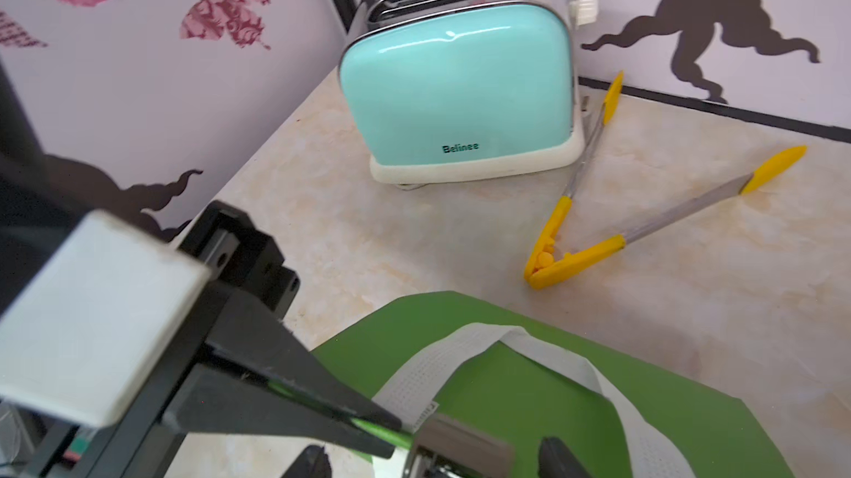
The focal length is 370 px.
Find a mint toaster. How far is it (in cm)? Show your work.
Pixel: (455, 62)
Edge pixels: (339, 72), (572, 47)
Span in pixels = sqrt((572 - 339)^2 + (72 - 47)^2) = 234 px
True span ≈ 23.7 cm
Depth = focal length * true span / span in pixels = 370 * 23.7 / 234 = 37.5 cm
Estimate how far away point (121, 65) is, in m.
0.503
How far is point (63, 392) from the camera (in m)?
0.062
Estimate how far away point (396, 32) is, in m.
0.365
